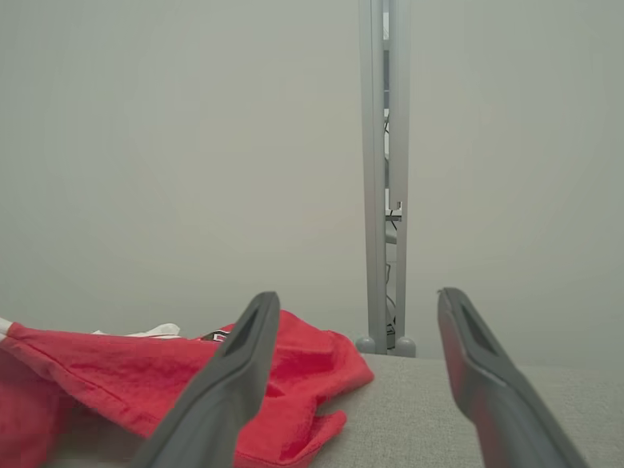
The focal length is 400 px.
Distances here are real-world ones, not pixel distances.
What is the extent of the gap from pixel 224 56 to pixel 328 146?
0.229m

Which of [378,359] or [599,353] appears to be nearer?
[378,359]

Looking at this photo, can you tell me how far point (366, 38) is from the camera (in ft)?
2.076

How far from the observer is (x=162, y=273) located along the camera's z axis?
83.6 centimetres

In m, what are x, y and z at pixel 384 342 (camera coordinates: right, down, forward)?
(0.138, 0.205, 0.731)

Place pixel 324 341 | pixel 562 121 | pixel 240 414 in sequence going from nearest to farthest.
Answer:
pixel 240 414 < pixel 324 341 < pixel 562 121

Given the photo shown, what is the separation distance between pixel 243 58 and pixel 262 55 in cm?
3.3

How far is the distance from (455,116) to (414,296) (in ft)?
1.020

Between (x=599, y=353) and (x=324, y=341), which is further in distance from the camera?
(x=599, y=353)

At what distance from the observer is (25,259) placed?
0.935 metres

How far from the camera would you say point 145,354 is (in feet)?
0.968

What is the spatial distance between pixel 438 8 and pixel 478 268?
40.8 centimetres

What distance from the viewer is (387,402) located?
0.348 meters

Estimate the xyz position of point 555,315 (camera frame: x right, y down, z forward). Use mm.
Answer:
(408, 135, 613)

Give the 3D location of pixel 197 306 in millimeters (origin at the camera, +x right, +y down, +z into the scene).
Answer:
(-233, 149, 829)

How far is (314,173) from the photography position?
700 millimetres

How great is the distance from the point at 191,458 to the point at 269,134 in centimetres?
68.0

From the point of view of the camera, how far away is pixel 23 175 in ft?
2.896

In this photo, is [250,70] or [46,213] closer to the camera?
[250,70]

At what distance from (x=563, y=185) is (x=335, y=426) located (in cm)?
51.2

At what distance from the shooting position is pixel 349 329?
2.414ft

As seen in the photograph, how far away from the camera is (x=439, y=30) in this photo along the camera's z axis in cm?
60.2

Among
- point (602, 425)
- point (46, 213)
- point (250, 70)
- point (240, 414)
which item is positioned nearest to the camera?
point (240, 414)
